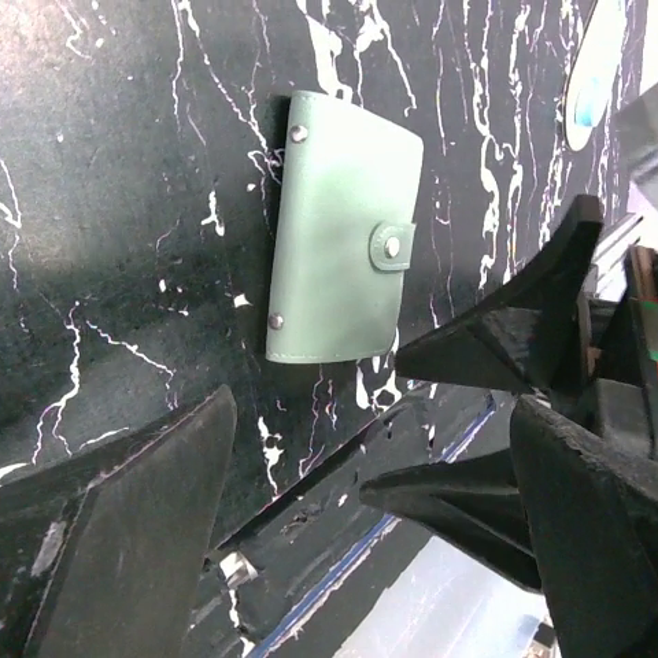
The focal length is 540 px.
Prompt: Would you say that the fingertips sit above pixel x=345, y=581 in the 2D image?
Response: yes

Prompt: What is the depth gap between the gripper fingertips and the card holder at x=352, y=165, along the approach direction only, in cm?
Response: 11.2

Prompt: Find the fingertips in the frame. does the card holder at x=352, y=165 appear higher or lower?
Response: higher

